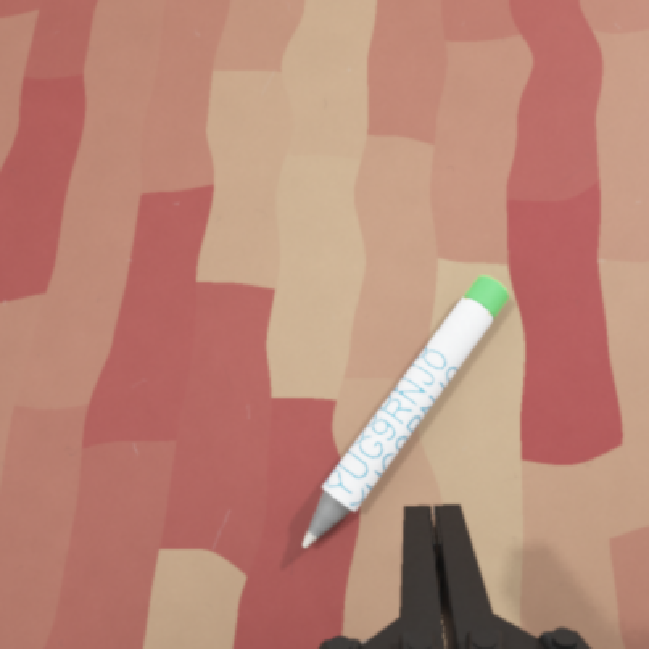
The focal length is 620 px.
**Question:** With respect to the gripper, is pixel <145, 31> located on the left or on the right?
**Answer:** My answer: left.

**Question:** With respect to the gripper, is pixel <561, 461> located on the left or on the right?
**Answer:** My answer: right.

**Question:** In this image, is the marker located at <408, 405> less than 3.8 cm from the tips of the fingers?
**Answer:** no

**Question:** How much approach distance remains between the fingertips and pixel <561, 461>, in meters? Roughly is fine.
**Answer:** That'd be 0.09 m.

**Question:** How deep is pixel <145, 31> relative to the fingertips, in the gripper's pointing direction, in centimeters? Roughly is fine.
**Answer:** Still 24 cm.

